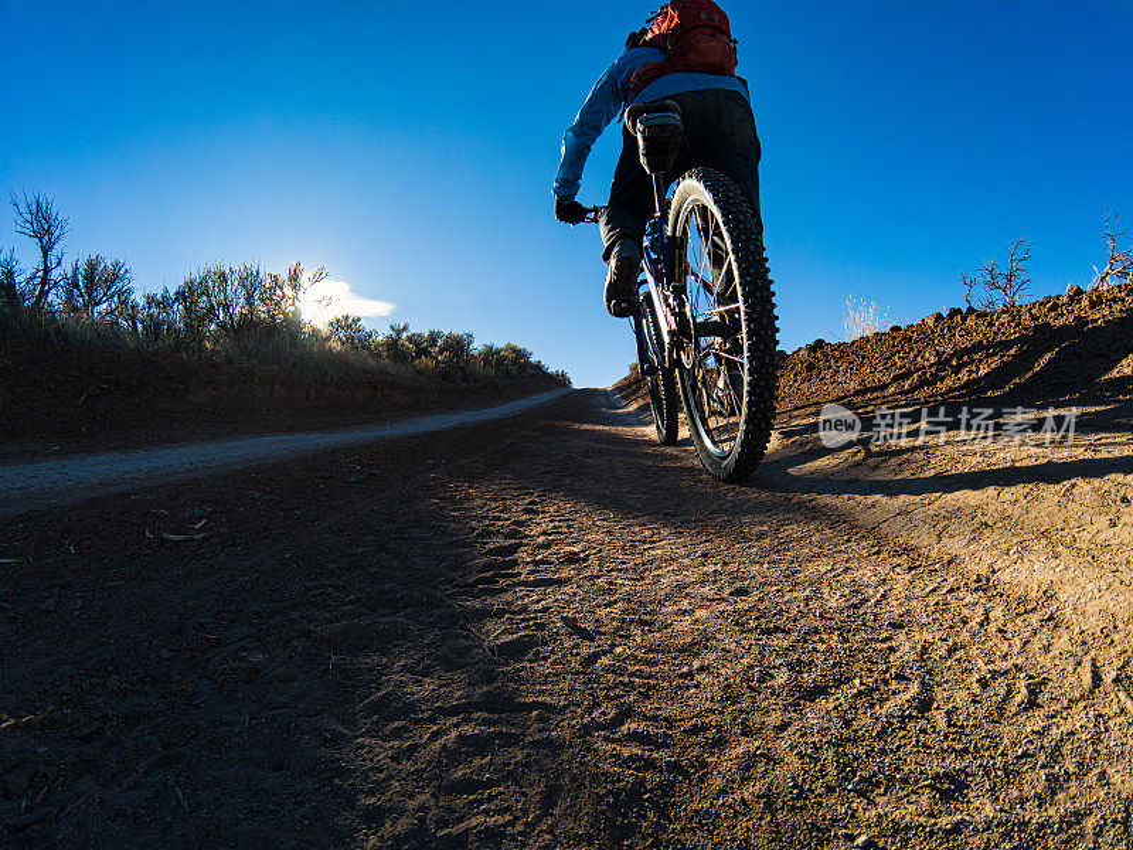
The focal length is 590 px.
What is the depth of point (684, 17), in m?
1.42
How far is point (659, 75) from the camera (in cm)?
146.7
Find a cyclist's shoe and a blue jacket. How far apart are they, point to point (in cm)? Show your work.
Cyclist's shoe: at (622, 278), depth ~ 168.3 cm
Blue jacket: at (616, 102), depth ~ 158.6 cm
Difference across the image ~ 45.1 cm
Depth difference = 168.3 - 158.6 = 9.7 cm
Total distance = sqrt(difference across the image**2 + depth difference**2) = sqrt(45.1**2 + 9.7**2) = 46.1 cm
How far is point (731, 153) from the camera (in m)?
1.48
